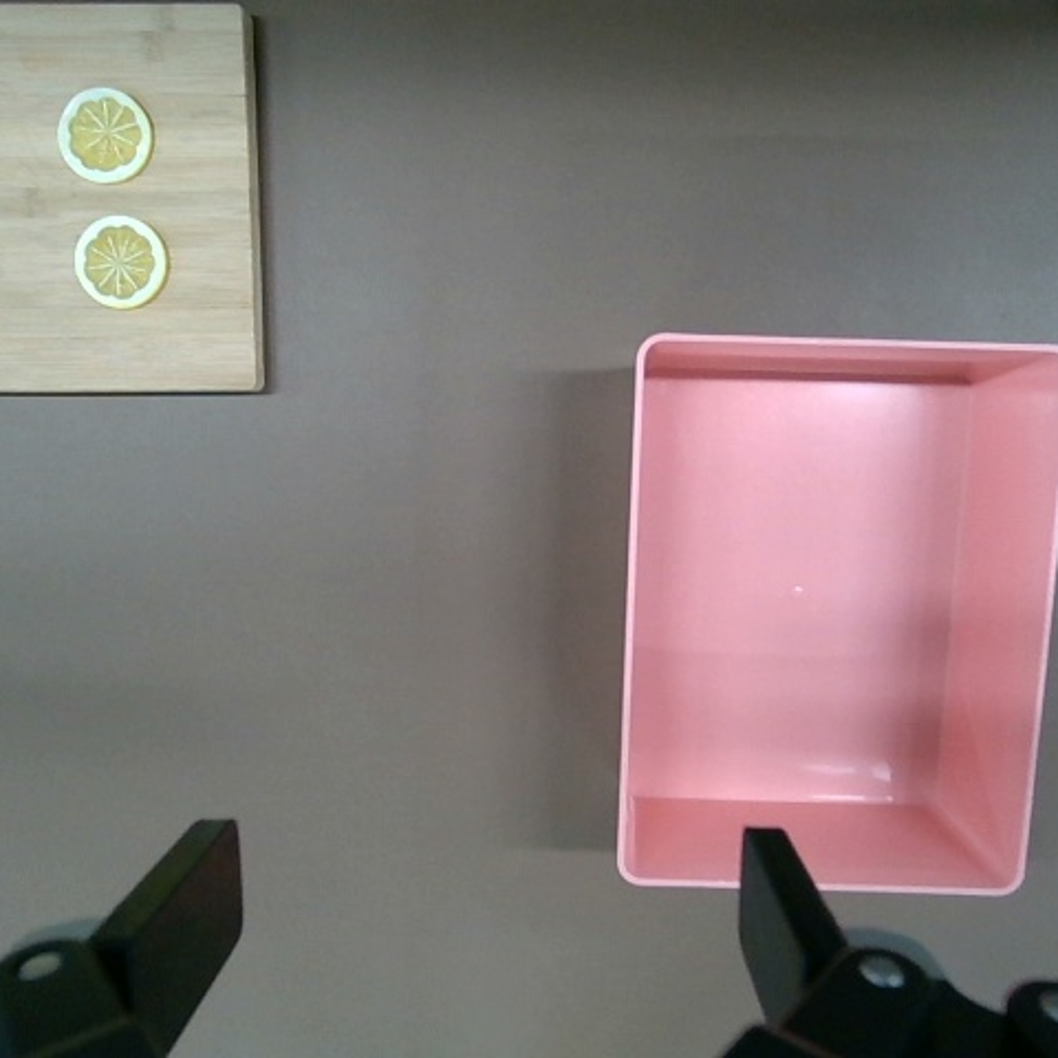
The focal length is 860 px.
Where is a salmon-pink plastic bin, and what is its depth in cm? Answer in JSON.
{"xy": [849, 501], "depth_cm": 57.4}
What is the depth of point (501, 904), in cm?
61.5
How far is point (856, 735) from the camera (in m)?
0.594
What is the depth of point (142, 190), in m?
0.549
